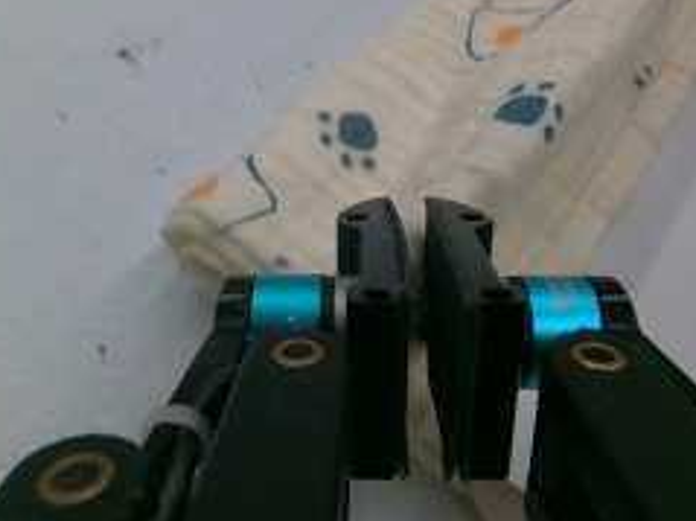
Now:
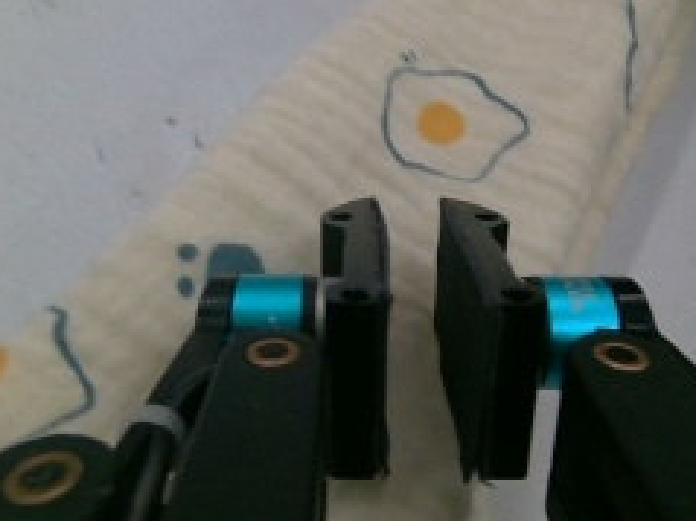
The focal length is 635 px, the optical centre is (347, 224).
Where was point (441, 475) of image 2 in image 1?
hidden
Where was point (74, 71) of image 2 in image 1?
[237, 29]
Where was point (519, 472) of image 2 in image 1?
on the gripper
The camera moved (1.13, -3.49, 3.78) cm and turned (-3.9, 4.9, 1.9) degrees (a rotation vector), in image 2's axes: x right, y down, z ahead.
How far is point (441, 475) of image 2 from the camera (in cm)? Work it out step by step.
In image 1: hidden, so can't triangulate
Depth by eye ≈ 9.1 cm
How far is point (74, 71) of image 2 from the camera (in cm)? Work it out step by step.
In image 1: (237, 29)
Lens distortion: small
Corrected for the turn = (237, 29) rotated by (3.9, -4.9, -1.9) degrees = (169, -19)
Parallax in x = 169 − 74 = 95 px
Pixels from centre = 169 − 347 = -178 px
Depth = (focal length × move right − pixels from centre × move ahead) ÷ parallax = (635 × 1.13 − (-178) × 3.78) ÷ 95 = (717.55 − (-672.84)) ÷ 95 = 1390.39 ÷ 95 = 14.6 cm
